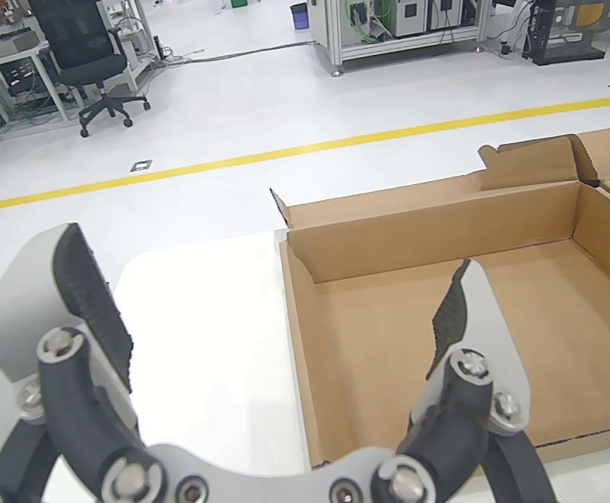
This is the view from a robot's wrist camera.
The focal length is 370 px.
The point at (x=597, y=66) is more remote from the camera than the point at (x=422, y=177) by 0.7 m.
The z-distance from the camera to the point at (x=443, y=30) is 2.8 m.
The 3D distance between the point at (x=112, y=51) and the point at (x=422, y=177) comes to 2.5 m.
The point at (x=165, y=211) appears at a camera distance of 1.8 m.
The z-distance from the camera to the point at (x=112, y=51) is 2.6 m.
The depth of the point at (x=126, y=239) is 1.7 m.
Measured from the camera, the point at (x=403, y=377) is 0.3 m away.
